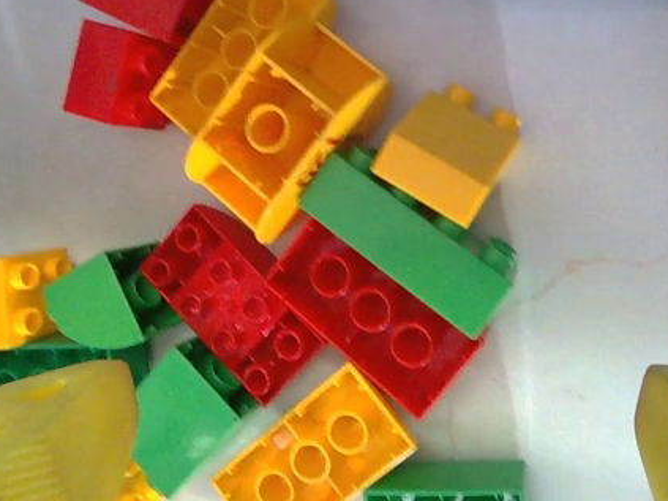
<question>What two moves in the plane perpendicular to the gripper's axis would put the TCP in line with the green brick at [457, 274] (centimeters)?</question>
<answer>right by 1.9 centimeters, then down by 2.9 centimeters</answer>
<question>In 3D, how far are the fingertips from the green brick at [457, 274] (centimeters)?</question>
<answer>7.8 centimeters</answer>
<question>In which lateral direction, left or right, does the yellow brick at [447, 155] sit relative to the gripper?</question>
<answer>right</answer>
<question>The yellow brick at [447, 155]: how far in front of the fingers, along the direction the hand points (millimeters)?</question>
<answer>87 millimeters</answer>
